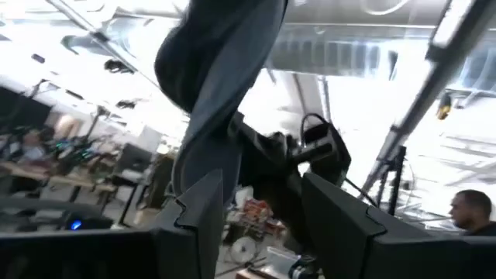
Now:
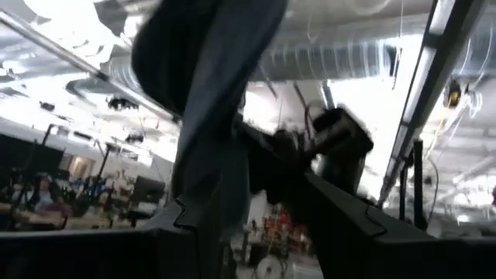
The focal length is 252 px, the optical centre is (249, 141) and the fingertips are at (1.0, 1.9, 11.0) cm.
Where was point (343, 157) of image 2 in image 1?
[324, 168]
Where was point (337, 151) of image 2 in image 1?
[319, 161]
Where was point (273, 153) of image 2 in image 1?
[264, 154]
